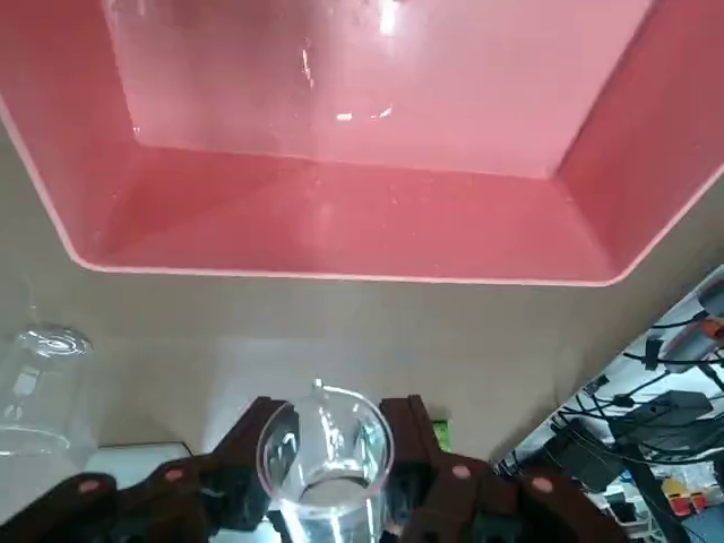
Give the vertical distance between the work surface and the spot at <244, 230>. 73 mm
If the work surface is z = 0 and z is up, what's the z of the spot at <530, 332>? 0 mm
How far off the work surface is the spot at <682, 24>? 27 mm
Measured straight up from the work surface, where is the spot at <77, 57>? 43 mm
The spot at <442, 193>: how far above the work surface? 28 mm
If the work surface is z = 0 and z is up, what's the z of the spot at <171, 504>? 238 mm
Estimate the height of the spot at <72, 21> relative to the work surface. 37 mm
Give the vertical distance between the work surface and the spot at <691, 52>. 44 mm
